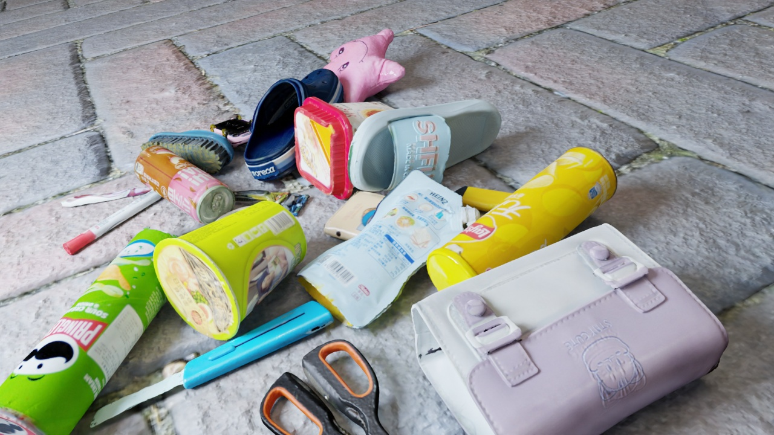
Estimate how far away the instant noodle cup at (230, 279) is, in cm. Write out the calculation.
Edges: (166, 296), (306, 239)
Real size across the view ~ 15.4 cm
Size in the image = sqrt((306 - 166)**2 + (296 - 239)**2) = 151 px
Focal length ~ 550 px
Distance from the camera = focal length * real size / size in the image = 550 * 15.4 / 151 = 56.1 cm
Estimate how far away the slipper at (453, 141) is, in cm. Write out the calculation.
Edges: (348, 152), (498, 134)
Real size across the view ~ 18.6 cm
Size in the image = sqrt((498 - 348)**2 + (152 - 134)**2) = 151 px
Distance from the camera = focal length * real size / size in the image = 550 * 18.6 / 151 = 67.7 cm
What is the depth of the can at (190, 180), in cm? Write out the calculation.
Edges: (137, 156), (227, 212)
Real size across the view ~ 13.7 cm
Size in the image = sqrt((227 - 137)**2 + (212 - 156)**2) = 106 px
Distance from the camera = focal length * real size / size in the image = 550 * 13.7 / 106 = 71.1 cm
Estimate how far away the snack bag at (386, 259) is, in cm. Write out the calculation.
Edges: (325, 306), (454, 191)
Real size across the view ~ 17.9 cm
Size in the image = sqrt((454 - 325)**2 + (306 - 191)**2) = 173 px
Distance from the camera = focal length * real size / size in the image = 550 * 17.9 / 173 = 56.9 cm
